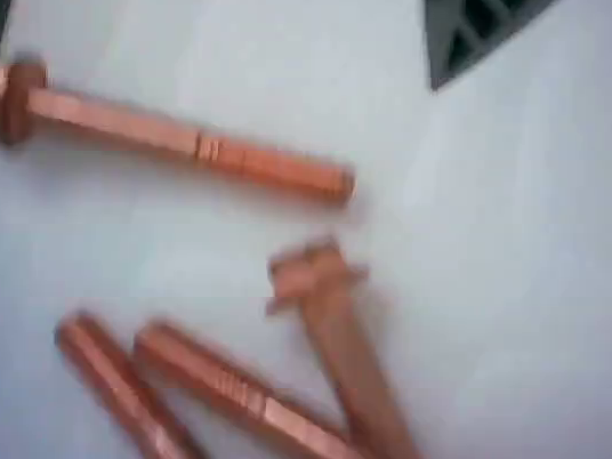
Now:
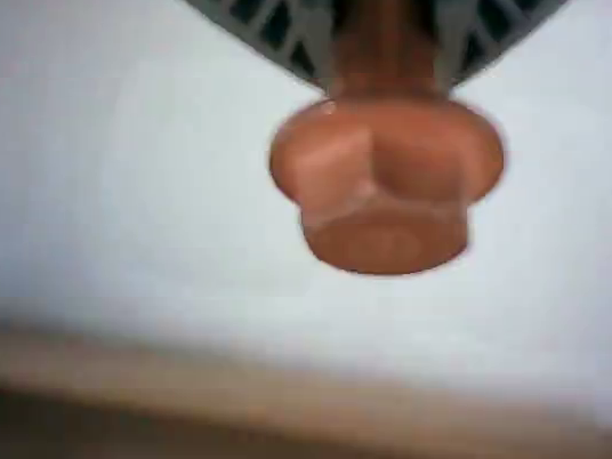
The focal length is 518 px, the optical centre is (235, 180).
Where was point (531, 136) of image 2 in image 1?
out of view
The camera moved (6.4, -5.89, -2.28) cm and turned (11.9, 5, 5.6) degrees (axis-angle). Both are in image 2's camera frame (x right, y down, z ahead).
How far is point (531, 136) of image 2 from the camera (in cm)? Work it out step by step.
In image 1: out of view, so can't triangulate
Depth ~ 25.5 cm
